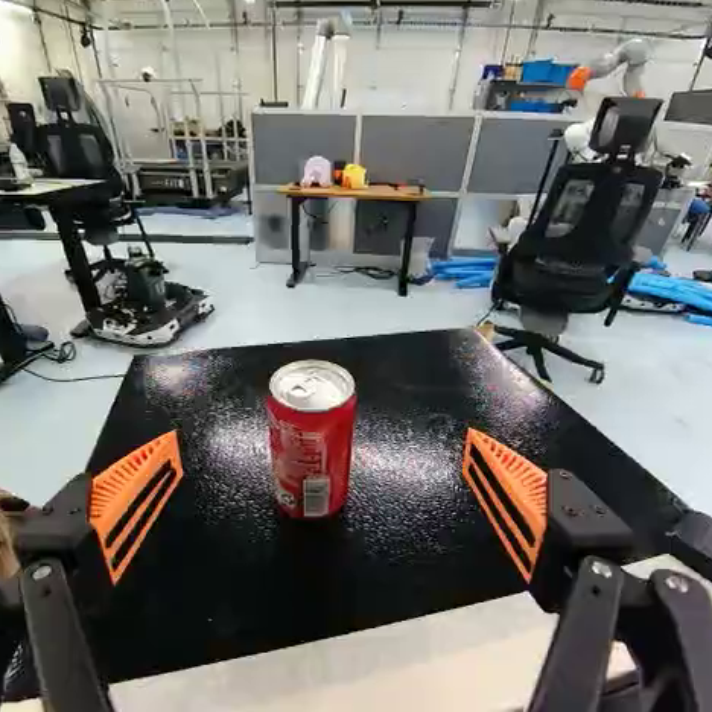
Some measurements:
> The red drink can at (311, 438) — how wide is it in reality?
~55 millimeters
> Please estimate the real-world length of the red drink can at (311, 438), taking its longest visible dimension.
~114 millimeters
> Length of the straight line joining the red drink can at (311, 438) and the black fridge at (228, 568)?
~105 millimeters
